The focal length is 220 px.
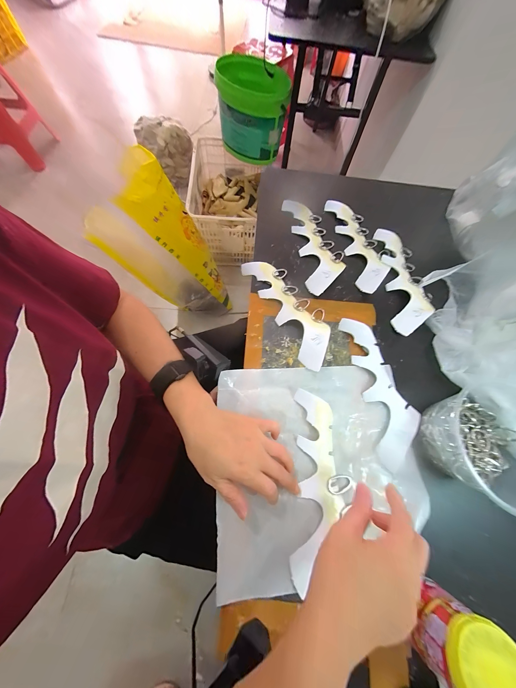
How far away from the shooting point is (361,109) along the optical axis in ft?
3.48

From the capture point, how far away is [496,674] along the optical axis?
180 mm

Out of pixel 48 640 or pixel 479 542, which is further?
pixel 48 640

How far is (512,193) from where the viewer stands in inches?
13.93

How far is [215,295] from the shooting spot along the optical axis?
107.5cm

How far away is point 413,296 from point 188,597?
51.97 inches

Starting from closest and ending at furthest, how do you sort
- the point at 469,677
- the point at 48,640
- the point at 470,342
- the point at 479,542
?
the point at 469,677
the point at 470,342
the point at 479,542
the point at 48,640

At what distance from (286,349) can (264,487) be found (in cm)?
18.8

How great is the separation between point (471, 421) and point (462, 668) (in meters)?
0.25

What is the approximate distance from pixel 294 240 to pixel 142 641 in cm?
137.8

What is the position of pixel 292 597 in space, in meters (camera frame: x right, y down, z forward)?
(0.039, 0.284, 0.249)

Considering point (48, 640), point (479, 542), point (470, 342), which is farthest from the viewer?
point (48, 640)

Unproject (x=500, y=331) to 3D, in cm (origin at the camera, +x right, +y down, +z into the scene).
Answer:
(38.9, -2.0, 35.6)

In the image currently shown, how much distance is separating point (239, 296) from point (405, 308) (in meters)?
0.96

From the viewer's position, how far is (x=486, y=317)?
0.37 m

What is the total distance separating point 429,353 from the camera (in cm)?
36.9

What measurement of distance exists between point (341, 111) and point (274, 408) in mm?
1400

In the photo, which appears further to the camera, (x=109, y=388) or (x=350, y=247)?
(x=350, y=247)

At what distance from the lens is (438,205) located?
56.9 centimetres

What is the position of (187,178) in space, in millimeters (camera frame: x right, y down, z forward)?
(-466, -1091, 1461)

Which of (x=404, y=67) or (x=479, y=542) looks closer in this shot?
(x=479, y=542)

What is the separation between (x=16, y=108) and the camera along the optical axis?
1463mm

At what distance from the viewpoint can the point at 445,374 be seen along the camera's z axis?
347 mm
